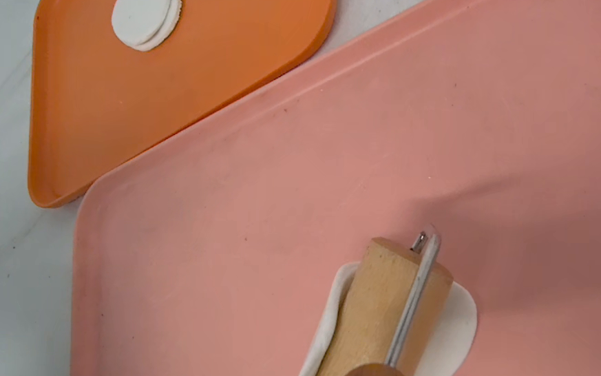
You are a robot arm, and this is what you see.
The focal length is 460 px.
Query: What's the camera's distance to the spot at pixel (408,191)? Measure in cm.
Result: It's 23 cm away.
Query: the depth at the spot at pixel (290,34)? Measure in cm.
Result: Approximately 30 cm.
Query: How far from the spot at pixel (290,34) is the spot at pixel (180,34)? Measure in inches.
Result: Estimated: 4 in.
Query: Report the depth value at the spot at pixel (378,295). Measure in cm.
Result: About 17 cm.
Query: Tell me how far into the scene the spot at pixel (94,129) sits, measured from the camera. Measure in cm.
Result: 40 cm, roughly.
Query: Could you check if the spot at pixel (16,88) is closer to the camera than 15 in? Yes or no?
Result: No
